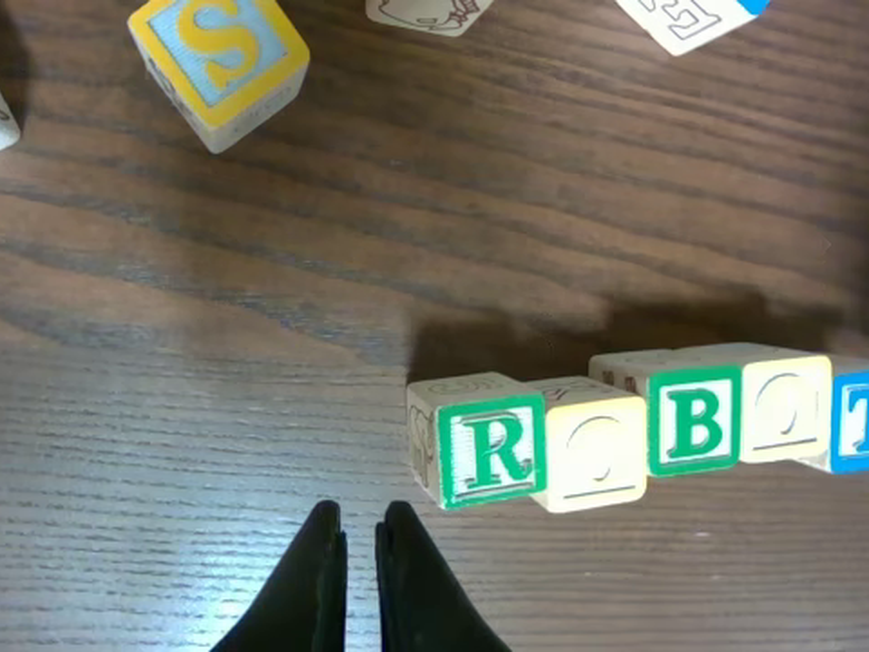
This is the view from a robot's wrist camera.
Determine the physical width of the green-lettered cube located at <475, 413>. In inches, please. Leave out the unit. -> 1.4
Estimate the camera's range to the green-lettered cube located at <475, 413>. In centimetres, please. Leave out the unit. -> 15.0
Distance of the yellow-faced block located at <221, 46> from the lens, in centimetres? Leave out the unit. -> 13.1
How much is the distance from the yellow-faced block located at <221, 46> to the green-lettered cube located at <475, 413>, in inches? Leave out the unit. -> 4.2
